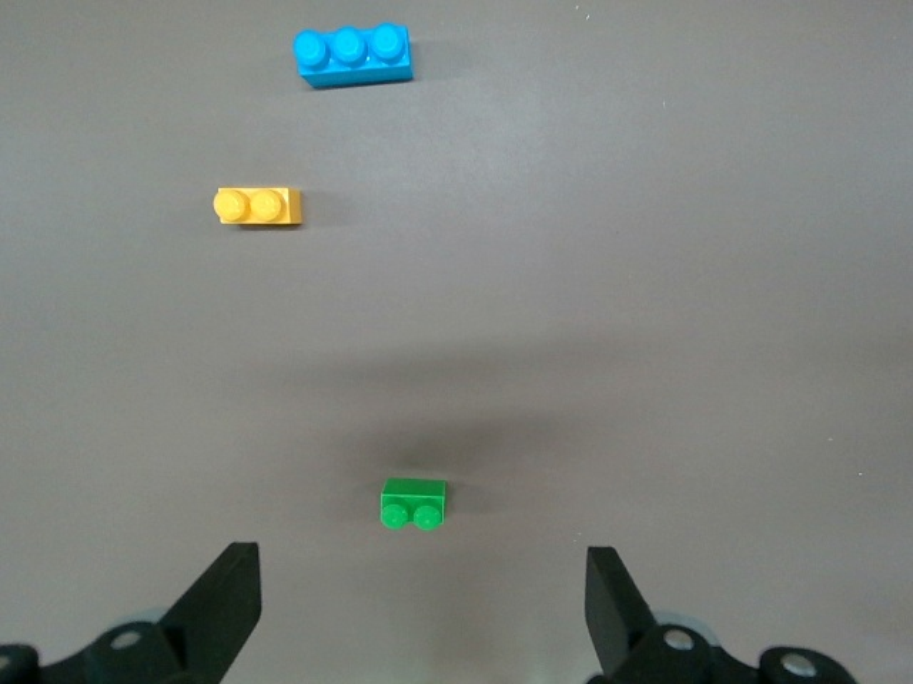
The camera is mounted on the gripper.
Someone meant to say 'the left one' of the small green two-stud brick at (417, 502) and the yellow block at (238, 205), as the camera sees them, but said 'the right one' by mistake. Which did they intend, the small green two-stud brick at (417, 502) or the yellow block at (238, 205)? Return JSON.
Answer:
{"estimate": "the yellow block"}
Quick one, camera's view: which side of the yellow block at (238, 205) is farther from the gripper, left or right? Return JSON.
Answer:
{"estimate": "left"}
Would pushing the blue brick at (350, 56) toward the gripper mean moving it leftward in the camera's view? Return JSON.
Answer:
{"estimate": "no"}
